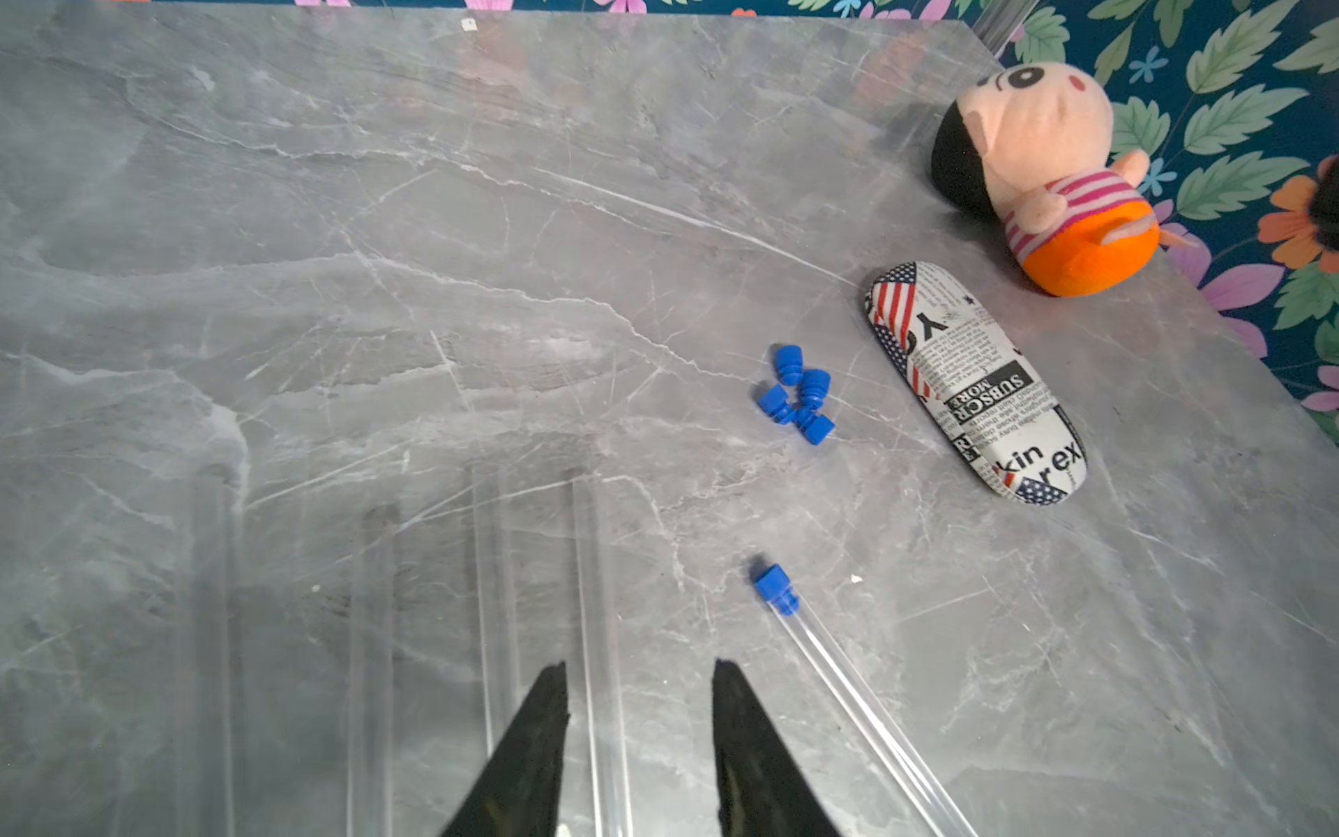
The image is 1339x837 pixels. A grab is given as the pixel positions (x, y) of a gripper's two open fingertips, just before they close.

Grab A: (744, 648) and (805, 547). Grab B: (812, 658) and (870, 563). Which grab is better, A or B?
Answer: A

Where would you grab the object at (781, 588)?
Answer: [[756, 627], [794, 564]]

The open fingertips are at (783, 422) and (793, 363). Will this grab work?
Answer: No

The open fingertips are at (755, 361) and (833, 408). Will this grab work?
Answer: Yes

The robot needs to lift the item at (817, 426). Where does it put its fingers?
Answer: [[765, 338], [831, 466]]

